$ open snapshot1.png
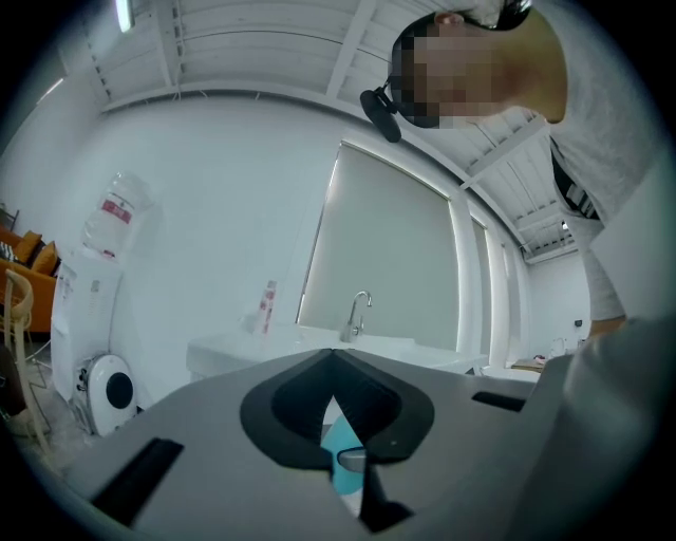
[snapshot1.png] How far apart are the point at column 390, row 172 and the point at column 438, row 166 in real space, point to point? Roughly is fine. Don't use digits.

Eighty centimetres

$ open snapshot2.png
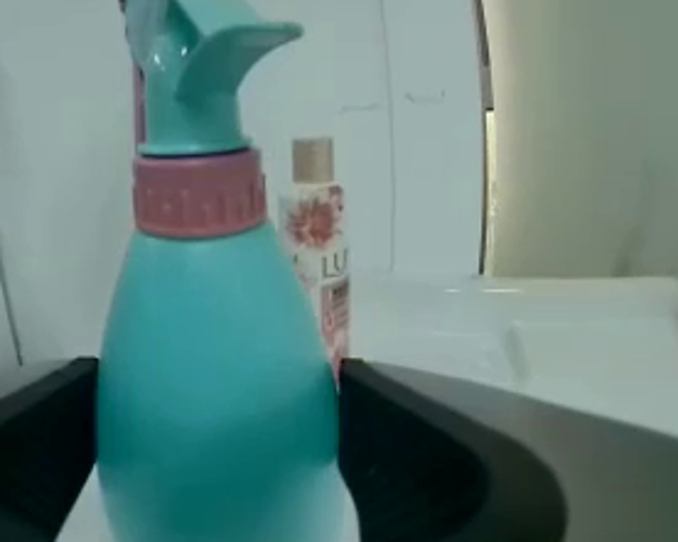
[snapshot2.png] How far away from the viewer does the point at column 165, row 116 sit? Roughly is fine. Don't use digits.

Six centimetres

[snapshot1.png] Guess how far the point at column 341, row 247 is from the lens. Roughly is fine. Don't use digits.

One hundred nine centimetres

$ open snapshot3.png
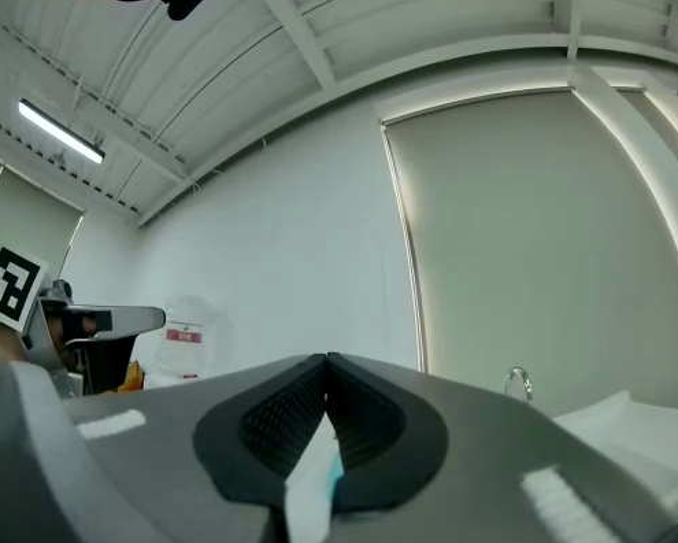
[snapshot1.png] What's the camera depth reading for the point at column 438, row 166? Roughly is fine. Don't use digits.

One hundred sixty centimetres

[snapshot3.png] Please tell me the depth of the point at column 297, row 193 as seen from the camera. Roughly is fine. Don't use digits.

One hundred seventeen centimetres

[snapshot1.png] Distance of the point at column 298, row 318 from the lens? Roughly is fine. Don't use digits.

Ninety centimetres

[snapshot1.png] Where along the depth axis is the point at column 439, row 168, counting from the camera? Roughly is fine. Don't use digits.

One hundred sixty centimetres

